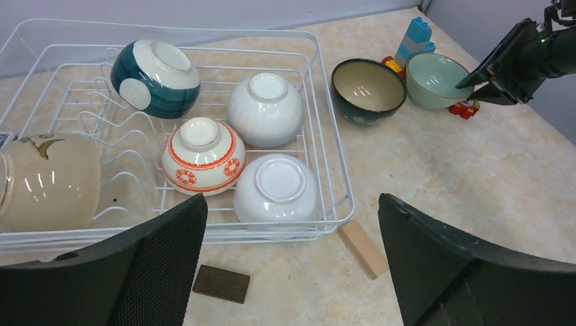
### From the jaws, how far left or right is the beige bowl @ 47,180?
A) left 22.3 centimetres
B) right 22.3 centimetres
A)

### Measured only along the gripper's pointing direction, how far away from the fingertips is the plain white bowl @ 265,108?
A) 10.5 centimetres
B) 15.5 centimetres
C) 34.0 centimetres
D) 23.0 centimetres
D)

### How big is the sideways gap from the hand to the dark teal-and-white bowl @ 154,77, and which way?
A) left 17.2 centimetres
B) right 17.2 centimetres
A)

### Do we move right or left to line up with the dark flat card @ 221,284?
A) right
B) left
B)

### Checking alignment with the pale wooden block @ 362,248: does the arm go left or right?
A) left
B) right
B)

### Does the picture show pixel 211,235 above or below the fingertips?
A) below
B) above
A)

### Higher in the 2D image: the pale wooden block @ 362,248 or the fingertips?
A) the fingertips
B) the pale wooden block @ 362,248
A)

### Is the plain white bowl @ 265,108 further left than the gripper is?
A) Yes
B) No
A)

